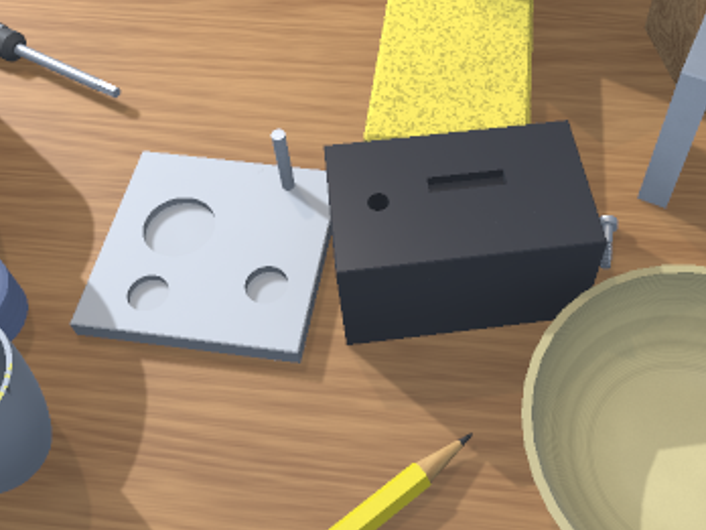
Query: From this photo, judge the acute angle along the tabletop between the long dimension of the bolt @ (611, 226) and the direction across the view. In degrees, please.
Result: 78 degrees.
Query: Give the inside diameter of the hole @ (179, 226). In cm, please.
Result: 2.8 cm.
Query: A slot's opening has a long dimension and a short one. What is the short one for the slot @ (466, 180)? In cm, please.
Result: 0.6 cm.
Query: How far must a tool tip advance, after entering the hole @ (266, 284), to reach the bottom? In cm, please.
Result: 0.4 cm.
